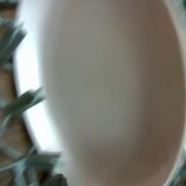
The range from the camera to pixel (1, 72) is 0.230 m.
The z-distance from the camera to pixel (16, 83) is 0.231 m.
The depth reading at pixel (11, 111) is 0.228 m.
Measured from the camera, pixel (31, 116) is 0.221 m away.
